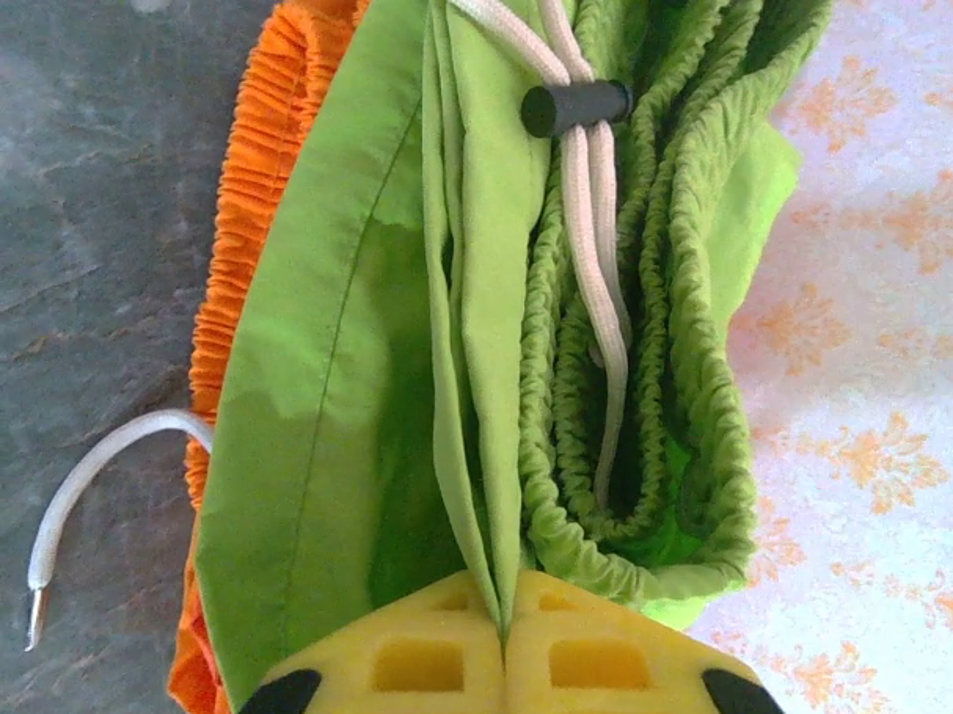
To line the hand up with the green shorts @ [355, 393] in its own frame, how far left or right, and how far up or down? 0.026 m to the left, 0.024 m up
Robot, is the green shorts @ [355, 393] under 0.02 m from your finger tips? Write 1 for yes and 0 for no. 0
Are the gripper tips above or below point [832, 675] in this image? above
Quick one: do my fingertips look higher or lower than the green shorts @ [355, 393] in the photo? lower
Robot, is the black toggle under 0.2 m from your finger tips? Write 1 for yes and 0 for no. 1
